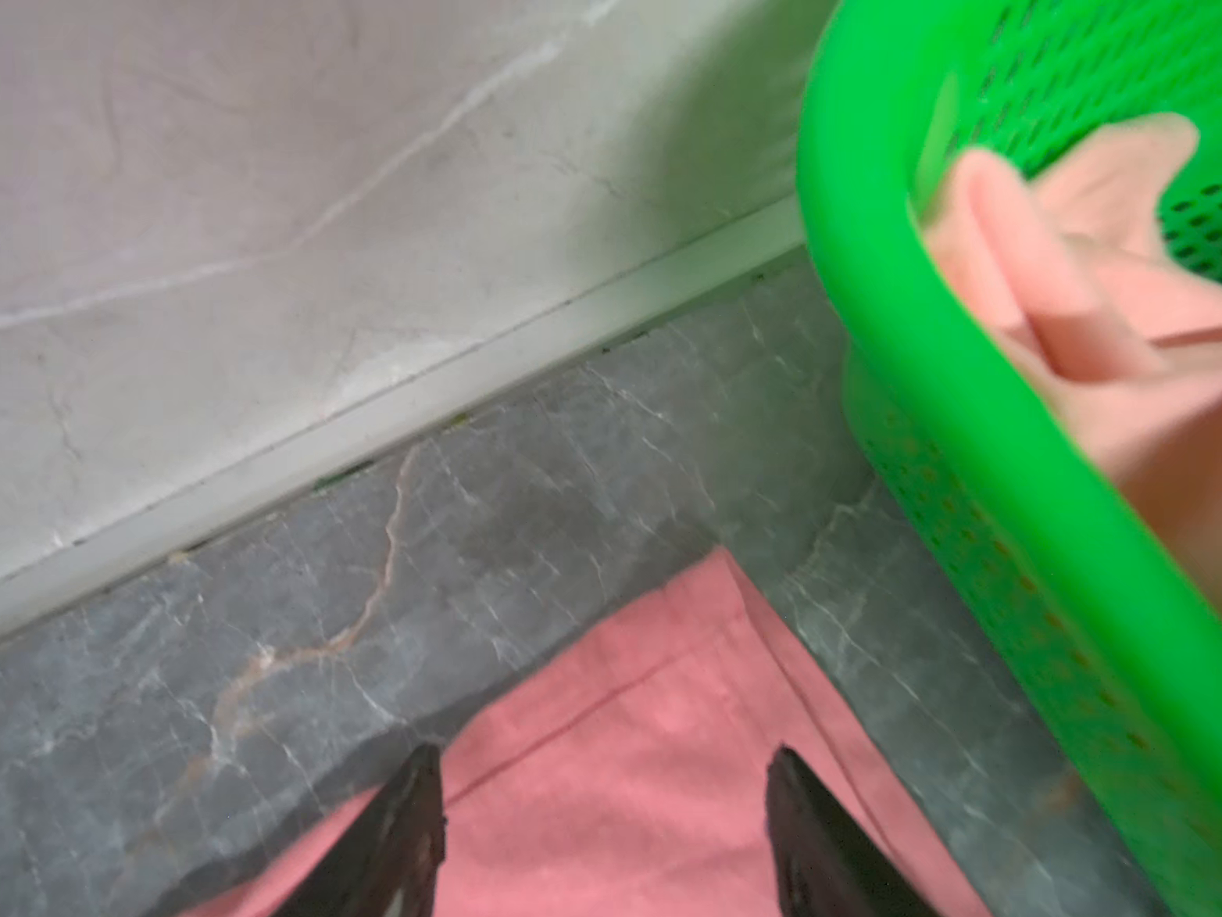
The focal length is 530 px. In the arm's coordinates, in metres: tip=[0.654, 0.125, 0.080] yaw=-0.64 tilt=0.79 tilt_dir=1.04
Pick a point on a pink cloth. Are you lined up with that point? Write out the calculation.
Pink cloth: at (604, 773)
Where the gripper would land if it went straight down: (625, 725)
Gap right in the picture ≈ -0.006 m
Gap up in the picture ≈ -0.012 m
Picture right, in the arm's axes = (cos(yaw), sin(yaw)) = (cos(-0.64), sin(-0.64)) = (0.802, -0.597)
Picture up, in the arm's axes = (-sin(yaw), cos(yaw)) = (0.597, 0.802)
Move = gap right × picture right + gap up × picture up = -0.006 × (0.802, -0.597) + (-0.012) × (0.597, 0.802) = (-0.012, -0.006) m
Goal = tip + move = (0.654, 0.125) + (-0.012, -0.006) = (0.642, 0.119) m
Distance to move = √((-0.012)² + (-0.006)²) = 0.013 m
Lined up (within 0.02 m)? 0.013 < 0.02, so yes
